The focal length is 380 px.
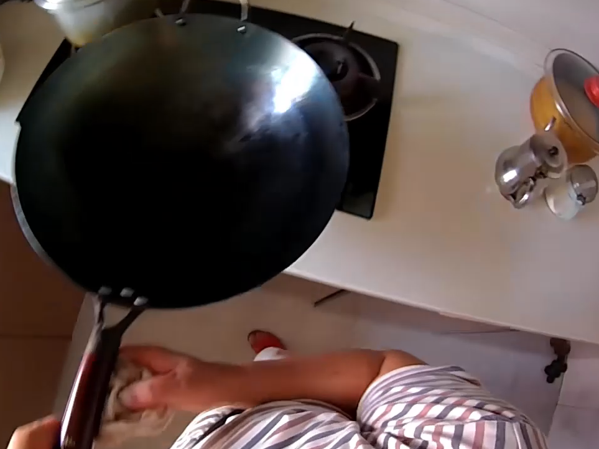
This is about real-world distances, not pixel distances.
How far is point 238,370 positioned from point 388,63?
25.28 inches

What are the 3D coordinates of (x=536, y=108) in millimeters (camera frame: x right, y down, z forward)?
(517, -238, 680)

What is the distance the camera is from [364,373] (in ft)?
1.229

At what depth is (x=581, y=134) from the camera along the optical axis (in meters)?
0.590

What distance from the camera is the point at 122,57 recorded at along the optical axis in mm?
403

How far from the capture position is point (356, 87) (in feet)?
2.173

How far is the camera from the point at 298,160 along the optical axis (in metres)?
0.454

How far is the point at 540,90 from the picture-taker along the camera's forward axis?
658mm

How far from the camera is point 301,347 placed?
4.603 ft

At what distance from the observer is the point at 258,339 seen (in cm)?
133.7

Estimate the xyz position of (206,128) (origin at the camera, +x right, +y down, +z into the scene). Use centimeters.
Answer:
(-11.8, -12.3, 47.0)

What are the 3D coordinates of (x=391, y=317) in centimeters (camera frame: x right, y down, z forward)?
(34.6, 34.4, 136.4)

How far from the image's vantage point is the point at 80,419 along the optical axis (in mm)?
237
